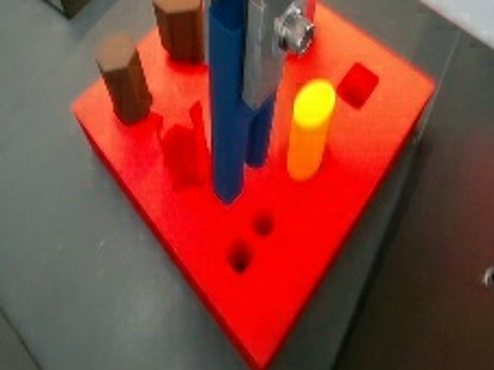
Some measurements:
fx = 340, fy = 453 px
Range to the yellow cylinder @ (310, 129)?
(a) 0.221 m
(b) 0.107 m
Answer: a
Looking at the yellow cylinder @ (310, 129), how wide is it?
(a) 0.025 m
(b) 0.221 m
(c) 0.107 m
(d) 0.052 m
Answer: a
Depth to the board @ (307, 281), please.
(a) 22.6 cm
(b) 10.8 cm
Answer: a
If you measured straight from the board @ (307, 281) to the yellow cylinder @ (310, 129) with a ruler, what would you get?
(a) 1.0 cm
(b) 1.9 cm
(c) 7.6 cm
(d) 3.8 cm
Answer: c
